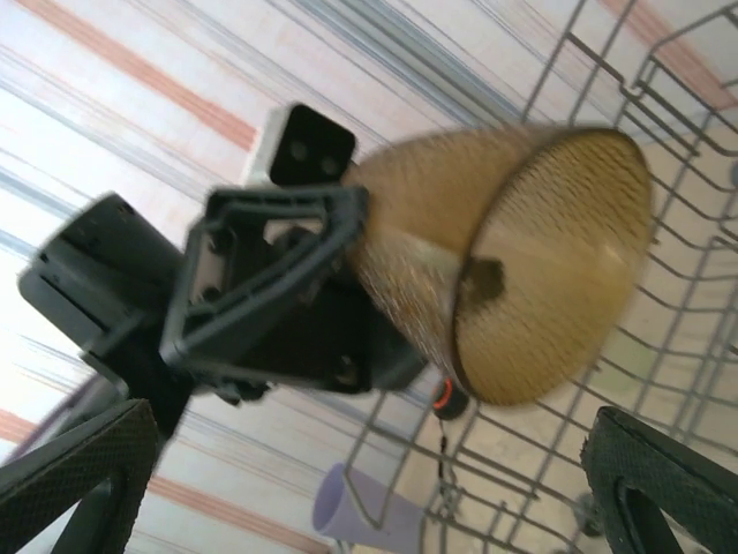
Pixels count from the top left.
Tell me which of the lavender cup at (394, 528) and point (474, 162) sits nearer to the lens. Point (474, 162).
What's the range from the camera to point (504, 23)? 59.0cm.
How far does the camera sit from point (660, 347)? 42.0cm.
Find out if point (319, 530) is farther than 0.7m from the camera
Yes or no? No.
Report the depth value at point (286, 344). 18.6cm.
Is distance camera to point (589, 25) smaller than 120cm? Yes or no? Yes.
